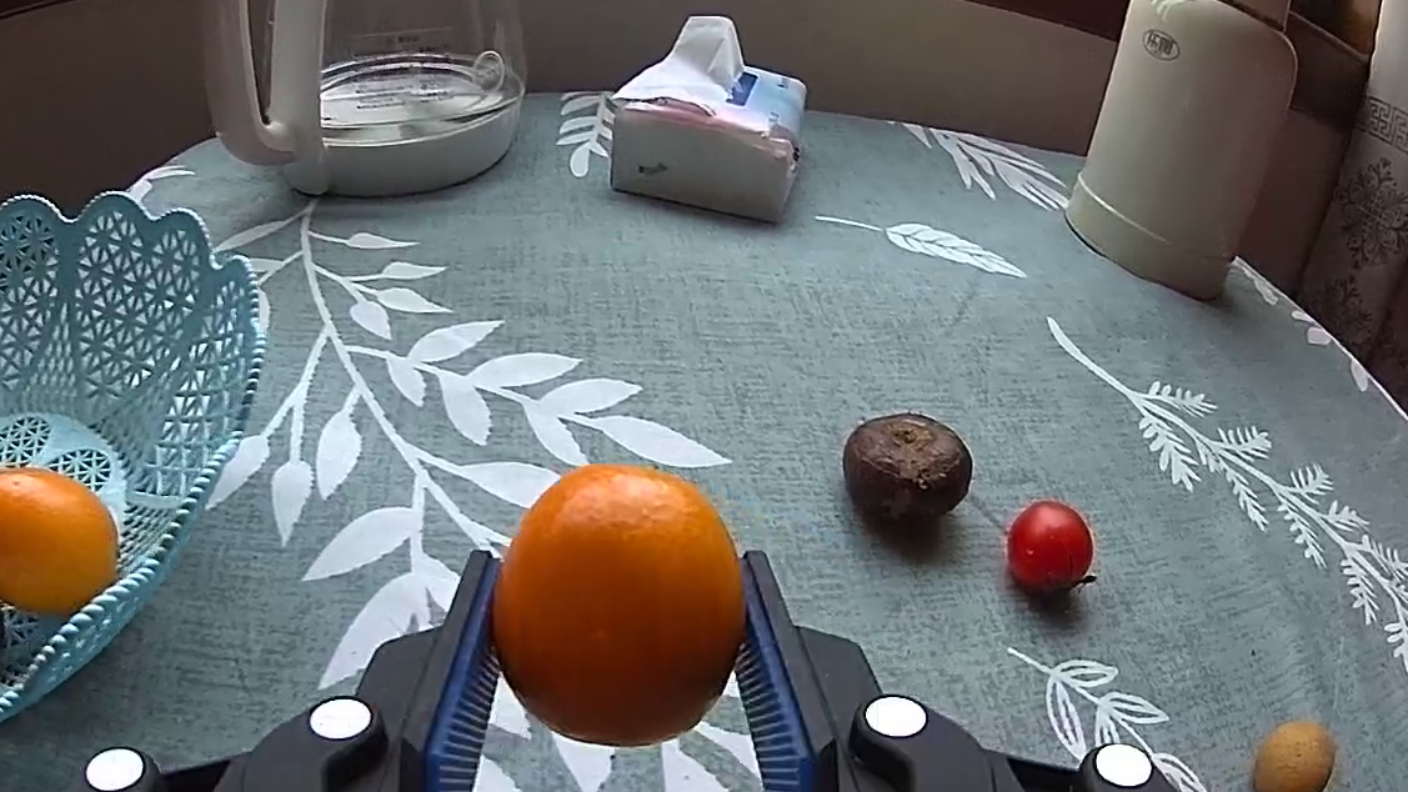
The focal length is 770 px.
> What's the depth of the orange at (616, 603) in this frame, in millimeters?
96 millimeters
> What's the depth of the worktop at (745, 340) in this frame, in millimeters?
286 millimeters
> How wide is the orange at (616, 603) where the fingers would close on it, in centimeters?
3.5 centimeters
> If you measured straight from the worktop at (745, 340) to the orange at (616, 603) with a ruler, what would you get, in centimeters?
20.2 centimeters
